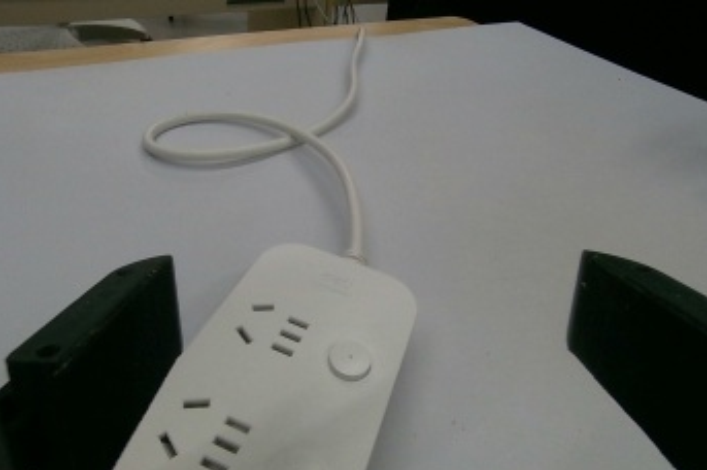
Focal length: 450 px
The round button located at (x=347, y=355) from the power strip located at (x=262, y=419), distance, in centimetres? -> about 3.4 cm
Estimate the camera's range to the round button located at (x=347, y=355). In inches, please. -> about 5.9 in
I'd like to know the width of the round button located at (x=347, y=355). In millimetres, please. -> about 14 mm
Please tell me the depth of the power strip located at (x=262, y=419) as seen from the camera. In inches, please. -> about 5.2 in
